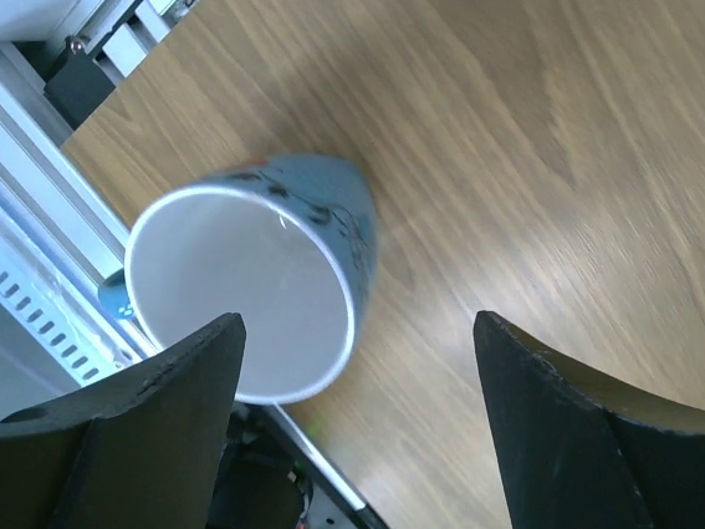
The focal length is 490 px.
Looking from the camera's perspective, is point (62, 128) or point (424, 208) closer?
point (424, 208)

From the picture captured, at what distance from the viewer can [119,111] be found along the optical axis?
257 millimetres

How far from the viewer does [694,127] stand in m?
0.20

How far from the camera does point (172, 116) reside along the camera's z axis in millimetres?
251

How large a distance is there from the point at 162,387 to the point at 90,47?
252 millimetres

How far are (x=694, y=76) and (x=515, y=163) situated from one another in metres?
0.08

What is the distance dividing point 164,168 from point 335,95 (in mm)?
104

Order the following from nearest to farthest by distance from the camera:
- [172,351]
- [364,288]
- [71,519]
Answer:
[71,519], [172,351], [364,288]

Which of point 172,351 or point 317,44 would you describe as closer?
point 172,351

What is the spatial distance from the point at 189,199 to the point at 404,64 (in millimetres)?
117

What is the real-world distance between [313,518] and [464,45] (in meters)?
0.32

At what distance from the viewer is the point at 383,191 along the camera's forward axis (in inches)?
9.52

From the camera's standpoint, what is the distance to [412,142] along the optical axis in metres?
0.23

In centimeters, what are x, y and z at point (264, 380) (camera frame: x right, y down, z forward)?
(-3.3, 4.3, 18.0)

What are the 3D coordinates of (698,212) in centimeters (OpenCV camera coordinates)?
(15.5, -2.3, 21.2)

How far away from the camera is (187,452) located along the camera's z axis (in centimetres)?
10.5

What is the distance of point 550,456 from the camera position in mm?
91

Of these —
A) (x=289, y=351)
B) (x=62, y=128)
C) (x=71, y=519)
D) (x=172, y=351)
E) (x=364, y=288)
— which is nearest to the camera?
(x=71, y=519)

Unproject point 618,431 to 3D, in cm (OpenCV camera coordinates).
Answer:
(3.7, 2.3, 6.6)

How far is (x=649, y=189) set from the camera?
213 millimetres

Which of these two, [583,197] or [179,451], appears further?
[583,197]

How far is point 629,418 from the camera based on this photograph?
0.07m

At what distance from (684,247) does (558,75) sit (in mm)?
99
